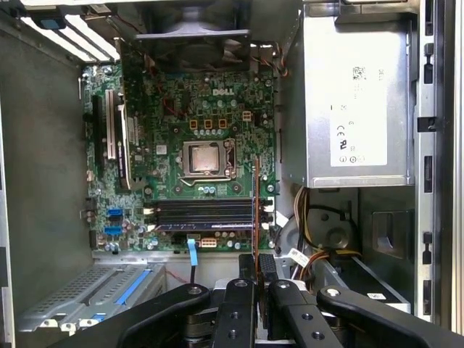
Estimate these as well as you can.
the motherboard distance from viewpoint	36.6 cm
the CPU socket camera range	36.0 cm
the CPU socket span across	4.7 cm
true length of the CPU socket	7.0 cm
